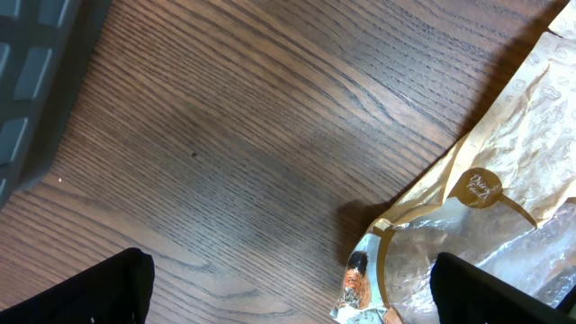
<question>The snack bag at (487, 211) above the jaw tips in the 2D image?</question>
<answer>Yes.</answer>
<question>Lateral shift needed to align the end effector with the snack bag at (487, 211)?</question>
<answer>Right by 10.9 cm.</answer>
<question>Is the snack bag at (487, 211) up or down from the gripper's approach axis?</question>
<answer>Down.</answer>
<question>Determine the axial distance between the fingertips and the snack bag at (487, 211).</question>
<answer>About 6.1 cm.</answer>
